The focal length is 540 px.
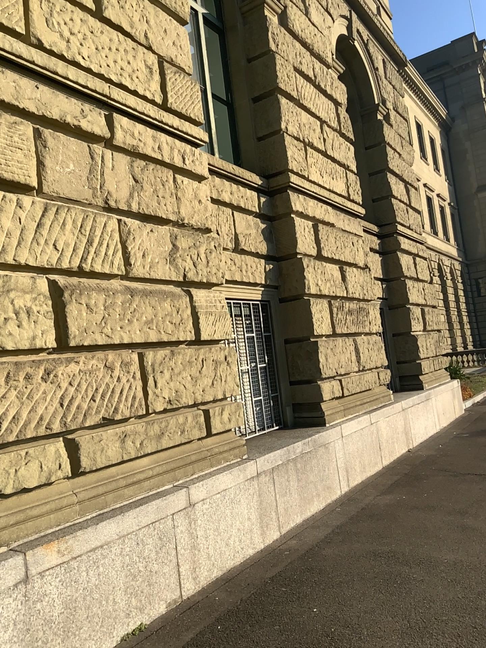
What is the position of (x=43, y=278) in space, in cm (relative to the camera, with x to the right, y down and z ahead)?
(-122, -24, 330)

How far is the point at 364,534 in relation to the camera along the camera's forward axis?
14.4 feet

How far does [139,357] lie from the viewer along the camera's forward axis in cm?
385

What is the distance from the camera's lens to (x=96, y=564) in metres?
3.11

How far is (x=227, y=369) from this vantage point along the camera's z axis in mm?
4781

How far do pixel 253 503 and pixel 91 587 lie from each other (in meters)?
1.71

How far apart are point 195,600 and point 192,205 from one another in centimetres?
317

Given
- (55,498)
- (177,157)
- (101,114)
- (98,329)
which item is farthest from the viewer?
(177,157)

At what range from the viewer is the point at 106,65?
4074 millimetres

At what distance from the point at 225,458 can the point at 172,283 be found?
4.98ft

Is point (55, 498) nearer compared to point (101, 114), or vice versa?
point (55, 498)

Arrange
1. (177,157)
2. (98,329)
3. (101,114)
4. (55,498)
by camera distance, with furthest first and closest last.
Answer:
1. (177,157)
2. (101,114)
3. (98,329)
4. (55,498)

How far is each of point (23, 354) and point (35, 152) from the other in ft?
4.29

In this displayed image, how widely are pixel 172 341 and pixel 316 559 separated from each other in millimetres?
1973

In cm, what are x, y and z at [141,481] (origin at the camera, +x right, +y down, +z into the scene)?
(-69, 113, 372)

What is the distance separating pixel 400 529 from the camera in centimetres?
439

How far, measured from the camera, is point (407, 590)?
3459 millimetres

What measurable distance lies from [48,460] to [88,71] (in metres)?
2.73

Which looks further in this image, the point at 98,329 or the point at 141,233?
the point at 141,233

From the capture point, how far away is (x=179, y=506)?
3.76 meters

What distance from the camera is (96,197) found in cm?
382

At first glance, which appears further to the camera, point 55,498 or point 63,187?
point 63,187

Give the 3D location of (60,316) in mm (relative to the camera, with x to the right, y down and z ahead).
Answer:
(-1129, -3, 3357)
